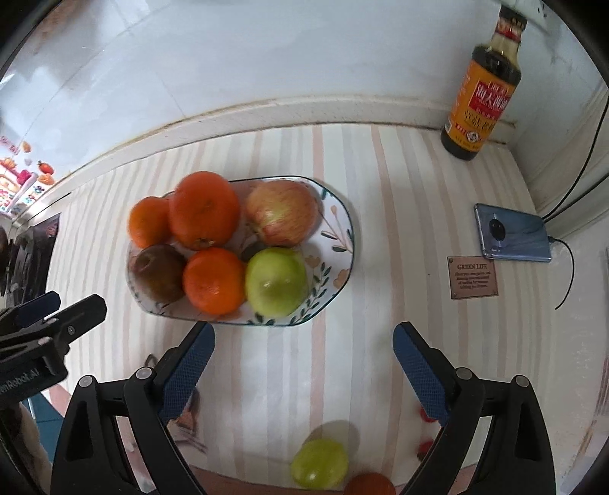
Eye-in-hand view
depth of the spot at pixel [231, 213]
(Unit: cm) approx. 20.8 centimetres
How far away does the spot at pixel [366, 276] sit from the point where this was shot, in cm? approx. 23.3 centimetres
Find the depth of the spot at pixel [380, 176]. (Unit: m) approx. 0.264 metres
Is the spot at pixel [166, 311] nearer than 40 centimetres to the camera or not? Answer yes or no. yes
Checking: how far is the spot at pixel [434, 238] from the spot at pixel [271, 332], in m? approx. 0.204 metres
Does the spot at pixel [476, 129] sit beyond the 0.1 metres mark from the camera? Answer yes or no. yes
